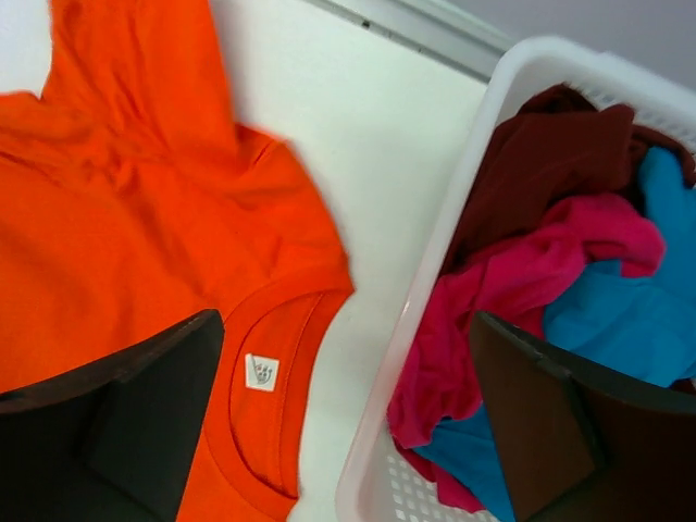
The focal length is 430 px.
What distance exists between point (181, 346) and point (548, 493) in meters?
0.10

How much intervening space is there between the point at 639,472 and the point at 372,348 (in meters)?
0.30

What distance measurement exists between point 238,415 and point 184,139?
228mm

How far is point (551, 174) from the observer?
244mm

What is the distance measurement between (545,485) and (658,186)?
0.27 meters

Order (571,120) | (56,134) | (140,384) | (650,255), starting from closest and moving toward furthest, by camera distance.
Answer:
(140,384) → (650,255) → (571,120) → (56,134)

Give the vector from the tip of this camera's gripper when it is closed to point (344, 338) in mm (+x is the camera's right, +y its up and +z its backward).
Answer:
(0, -46, -211)

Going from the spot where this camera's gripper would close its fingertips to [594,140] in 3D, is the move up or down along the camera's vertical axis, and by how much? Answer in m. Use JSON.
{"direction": "up", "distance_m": 0.093}

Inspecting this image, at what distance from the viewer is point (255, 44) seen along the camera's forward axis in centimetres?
35.8

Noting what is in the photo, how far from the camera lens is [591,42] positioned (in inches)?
13.68

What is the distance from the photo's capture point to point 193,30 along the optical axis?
0.35m

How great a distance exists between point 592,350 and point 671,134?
0.555 ft

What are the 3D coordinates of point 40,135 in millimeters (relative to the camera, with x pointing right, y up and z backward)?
(-238, 97, -332)

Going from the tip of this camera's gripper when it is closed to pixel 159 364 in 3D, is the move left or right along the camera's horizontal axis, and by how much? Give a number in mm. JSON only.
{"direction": "left", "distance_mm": 44}

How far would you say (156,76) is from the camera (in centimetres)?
34.4

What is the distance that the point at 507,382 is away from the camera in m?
0.11

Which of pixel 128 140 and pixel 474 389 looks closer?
pixel 474 389

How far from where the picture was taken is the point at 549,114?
0.937ft

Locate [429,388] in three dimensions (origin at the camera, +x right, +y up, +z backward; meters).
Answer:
(0.054, -0.082, -0.270)

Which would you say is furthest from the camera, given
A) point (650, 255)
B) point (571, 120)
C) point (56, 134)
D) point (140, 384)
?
point (56, 134)

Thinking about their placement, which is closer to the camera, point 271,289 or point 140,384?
point 140,384

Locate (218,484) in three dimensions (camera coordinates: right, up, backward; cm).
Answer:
(-10.1, -18.1, -34.1)

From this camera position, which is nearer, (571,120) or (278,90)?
(571,120)

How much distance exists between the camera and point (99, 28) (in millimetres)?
340

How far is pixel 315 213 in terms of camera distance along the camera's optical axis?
35.6 centimetres

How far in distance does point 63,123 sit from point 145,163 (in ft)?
0.23

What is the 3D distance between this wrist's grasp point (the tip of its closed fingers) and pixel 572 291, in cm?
17.5
